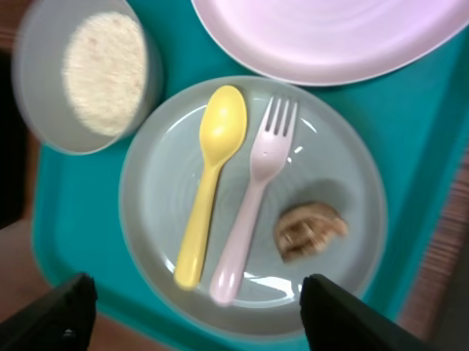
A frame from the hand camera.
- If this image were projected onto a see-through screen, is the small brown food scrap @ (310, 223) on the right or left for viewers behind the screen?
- left
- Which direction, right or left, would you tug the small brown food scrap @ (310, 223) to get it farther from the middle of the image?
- right
